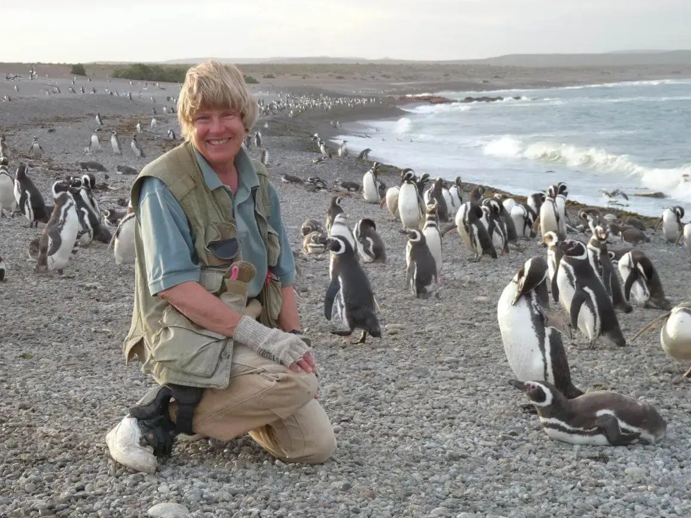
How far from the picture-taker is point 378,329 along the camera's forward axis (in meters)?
5.83

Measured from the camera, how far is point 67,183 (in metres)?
8.86

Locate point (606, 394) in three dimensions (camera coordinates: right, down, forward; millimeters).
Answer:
(1357, 705, 3931)

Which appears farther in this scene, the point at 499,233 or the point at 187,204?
the point at 499,233

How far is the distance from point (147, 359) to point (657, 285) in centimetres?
549

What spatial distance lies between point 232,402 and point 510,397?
6.83 ft

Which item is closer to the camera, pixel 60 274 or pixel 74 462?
pixel 74 462

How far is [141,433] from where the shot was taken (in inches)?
123

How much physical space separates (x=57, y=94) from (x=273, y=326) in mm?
34518

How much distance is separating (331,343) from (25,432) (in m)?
2.67

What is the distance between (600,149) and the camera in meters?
23.7

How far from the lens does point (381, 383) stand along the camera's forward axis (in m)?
4.85

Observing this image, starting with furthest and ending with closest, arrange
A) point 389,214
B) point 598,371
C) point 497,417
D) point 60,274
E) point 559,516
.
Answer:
1. point 389,214
2. point 60,274
3. point 598,371
4. point 497,417
5. point 559,516

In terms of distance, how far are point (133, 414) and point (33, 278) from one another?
4735 mm

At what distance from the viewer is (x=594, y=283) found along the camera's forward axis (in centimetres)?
590

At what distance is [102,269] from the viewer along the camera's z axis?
7913mm

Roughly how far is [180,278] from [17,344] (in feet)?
9.37

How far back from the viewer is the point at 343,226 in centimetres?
790

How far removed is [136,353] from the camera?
329 cm

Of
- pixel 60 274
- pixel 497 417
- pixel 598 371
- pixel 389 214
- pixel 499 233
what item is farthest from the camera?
pixel 389 214

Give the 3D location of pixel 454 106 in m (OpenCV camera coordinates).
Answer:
(6.78, -9.49, 47.04)

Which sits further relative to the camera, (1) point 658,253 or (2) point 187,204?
(1) point 658,253

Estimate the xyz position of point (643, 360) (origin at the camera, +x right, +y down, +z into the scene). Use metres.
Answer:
(2.14, 0.73, 5.44)
